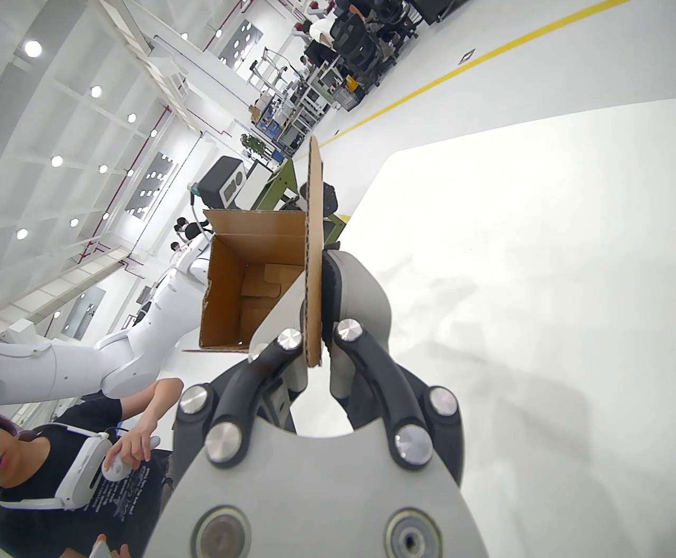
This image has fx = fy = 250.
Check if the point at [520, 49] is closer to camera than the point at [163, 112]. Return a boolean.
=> True
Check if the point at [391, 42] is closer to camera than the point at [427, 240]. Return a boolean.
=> False
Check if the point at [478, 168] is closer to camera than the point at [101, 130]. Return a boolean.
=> True
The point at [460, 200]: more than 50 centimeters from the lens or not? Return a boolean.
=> False
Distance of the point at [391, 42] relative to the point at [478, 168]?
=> Approx. 395 centimeters
